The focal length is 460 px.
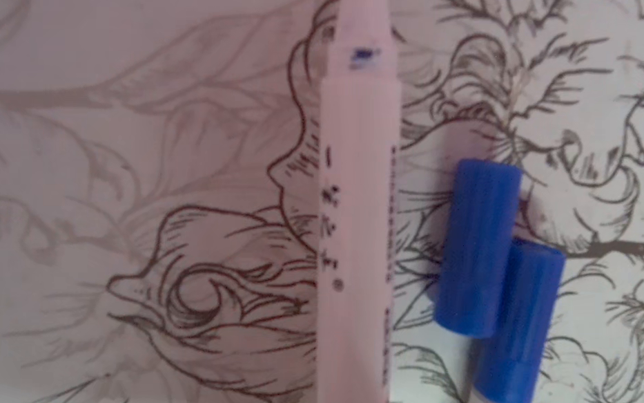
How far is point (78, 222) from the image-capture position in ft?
0.29

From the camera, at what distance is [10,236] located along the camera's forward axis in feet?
0.29

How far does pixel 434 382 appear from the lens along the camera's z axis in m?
0.11

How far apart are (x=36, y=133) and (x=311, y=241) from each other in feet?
0.17

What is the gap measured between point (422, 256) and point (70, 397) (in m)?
0.08

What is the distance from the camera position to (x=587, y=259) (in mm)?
114

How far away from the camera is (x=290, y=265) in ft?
0.33

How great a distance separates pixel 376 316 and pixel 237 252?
0.03m

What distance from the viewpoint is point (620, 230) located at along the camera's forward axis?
11.4cm

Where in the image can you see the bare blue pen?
(357,209)

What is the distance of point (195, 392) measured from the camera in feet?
0.33

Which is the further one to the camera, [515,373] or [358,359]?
[515,373]

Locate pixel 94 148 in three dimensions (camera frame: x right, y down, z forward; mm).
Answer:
(-41, -9, 88)

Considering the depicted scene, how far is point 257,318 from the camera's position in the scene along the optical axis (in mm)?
100

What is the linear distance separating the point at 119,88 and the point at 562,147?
0.311ft

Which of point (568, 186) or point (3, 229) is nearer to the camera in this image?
point (3, 229)

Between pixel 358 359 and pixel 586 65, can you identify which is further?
pixel 586 65

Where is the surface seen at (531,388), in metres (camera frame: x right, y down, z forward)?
(0.048, 0.040, 0.102)
